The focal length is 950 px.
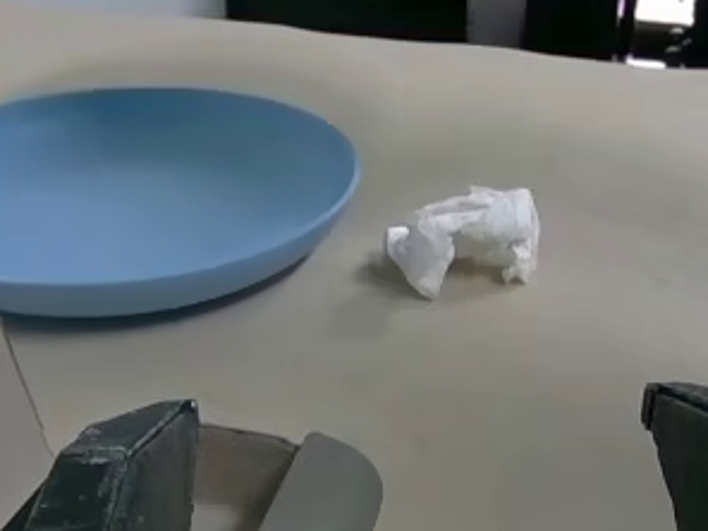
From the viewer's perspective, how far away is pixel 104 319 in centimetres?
30.9

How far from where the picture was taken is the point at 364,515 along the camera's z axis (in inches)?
7.99

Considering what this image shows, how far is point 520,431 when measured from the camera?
0.855ft

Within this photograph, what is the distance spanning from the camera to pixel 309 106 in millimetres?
491

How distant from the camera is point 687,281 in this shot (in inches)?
13.41

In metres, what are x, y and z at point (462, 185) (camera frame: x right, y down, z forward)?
(0.046, -0.033, 0.404)

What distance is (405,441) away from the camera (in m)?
0.255

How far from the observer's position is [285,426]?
10.17 inches

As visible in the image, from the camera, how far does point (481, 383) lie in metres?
0.280

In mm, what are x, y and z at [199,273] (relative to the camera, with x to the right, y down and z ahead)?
(-49, 3, 299)

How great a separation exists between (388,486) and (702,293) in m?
0.155

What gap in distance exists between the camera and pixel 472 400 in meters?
0.272

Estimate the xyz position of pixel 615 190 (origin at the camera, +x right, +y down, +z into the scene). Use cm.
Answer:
(11.1, -3.2, 40.7)
